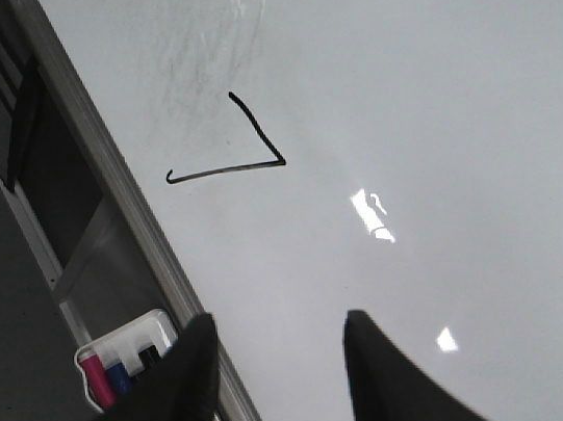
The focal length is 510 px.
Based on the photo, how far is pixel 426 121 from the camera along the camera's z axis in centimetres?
29.1

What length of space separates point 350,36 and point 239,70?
0.234 feet

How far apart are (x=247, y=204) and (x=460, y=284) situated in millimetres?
135

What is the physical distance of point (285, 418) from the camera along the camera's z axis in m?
0.315

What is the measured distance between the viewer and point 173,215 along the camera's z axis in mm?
335

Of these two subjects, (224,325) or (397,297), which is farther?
(224,325)

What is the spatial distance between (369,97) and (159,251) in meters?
0.166

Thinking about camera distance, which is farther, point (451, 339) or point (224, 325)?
point (224, 325)

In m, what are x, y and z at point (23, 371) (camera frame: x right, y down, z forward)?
(-0.502, 0.314, 1.007)

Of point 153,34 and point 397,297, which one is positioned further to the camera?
point 153,34

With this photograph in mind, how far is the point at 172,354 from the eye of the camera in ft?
0.304

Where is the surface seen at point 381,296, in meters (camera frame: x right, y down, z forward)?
(0.059, 0.051, 0.299)

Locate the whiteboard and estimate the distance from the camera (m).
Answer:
(418, 96), 0.292 m

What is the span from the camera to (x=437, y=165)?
0.290 meters

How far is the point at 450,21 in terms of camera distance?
28.7 cm

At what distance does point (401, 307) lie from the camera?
0.296 m

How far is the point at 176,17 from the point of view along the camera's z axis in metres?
0.334
